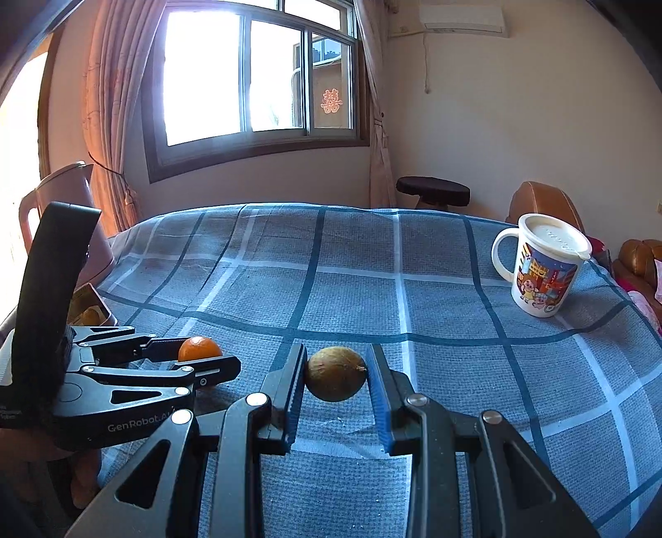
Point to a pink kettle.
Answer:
[70, 186]

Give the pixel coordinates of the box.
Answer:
(89,308)

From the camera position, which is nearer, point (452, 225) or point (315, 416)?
point (315, 416)

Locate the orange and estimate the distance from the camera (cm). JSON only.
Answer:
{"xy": [200, 349], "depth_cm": 16.0}

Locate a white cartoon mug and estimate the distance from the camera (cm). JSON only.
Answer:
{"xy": [544, 267], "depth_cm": 19.3}

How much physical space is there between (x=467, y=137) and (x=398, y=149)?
695 mm

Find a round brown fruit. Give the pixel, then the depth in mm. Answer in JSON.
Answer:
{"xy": [336, 373], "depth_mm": 104}

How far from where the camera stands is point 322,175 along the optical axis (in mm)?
1741

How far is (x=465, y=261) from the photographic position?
295 mm

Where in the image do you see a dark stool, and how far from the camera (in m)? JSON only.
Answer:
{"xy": [432, 193], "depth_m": 1.672}

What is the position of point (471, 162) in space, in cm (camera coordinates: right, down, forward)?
(119.3, -106.8, 178.5)

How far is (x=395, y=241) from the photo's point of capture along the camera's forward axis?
315mm

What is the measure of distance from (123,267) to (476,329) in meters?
0.53

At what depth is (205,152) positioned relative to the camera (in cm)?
106.3

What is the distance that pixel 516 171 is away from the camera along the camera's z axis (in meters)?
1.56

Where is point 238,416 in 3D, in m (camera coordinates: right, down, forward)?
(-0.029, 0.040, 0.067)

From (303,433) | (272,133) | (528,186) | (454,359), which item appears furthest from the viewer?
(272,133)

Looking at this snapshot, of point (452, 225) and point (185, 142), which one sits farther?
point (185, 142)

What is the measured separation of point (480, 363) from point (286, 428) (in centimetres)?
18.3

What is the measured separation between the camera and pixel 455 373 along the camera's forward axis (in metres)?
0.18

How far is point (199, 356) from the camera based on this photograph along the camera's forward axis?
0.16 metres

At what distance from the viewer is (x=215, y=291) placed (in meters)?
0.27

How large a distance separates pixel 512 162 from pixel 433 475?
2353mm
